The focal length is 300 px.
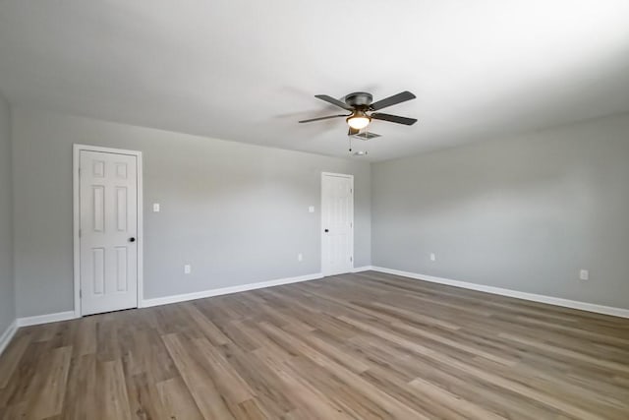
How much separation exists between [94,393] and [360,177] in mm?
5645

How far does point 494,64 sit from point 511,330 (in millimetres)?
2688

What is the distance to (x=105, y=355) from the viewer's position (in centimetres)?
269

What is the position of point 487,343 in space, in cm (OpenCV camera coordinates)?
(167, 129, 288)

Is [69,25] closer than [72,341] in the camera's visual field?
Yes

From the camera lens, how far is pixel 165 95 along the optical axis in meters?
3.07

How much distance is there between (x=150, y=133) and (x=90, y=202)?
1.19 m

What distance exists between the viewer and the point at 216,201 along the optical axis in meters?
4.76

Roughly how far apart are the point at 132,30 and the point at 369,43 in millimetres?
1623

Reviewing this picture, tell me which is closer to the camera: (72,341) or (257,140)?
(72,341)

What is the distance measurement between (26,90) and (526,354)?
17.5ft

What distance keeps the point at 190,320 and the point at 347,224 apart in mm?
3767

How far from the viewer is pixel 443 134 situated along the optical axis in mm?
4465

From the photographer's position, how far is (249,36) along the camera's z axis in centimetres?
208

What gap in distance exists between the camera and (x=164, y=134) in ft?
14.2

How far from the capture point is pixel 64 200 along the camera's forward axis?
12.0 feet

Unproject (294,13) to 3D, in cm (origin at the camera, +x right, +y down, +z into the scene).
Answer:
(-12, -121, 185)

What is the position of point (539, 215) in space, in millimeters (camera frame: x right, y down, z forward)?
(3238, 85, 4312)

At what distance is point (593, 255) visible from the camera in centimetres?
386

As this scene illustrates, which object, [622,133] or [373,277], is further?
[373,277]

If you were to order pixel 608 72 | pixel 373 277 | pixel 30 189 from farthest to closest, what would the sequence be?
pixel 373 277 → pixel 30 189 → pixel 608 72

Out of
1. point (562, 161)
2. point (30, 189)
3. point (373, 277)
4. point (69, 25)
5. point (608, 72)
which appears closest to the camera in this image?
point (69, 25)

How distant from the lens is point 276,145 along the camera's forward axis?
5148 mm
